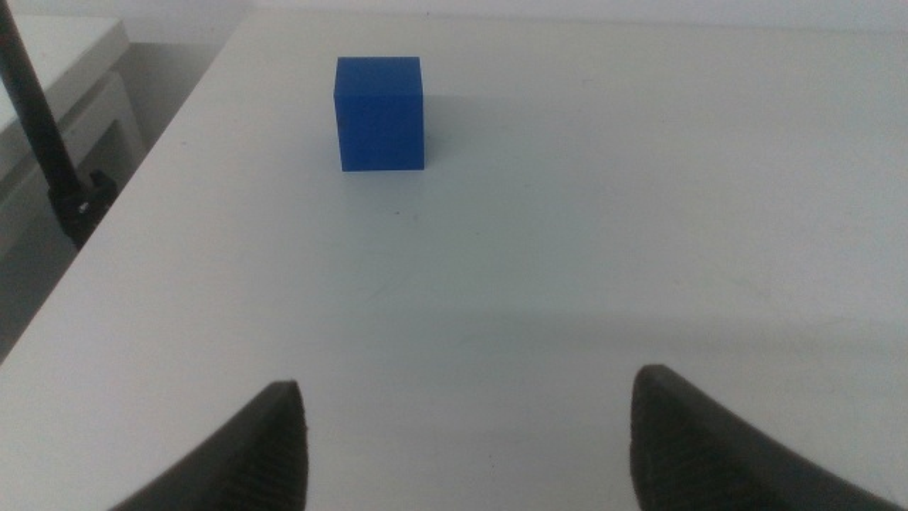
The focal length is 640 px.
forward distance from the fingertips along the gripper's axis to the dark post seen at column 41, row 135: 34 cm.
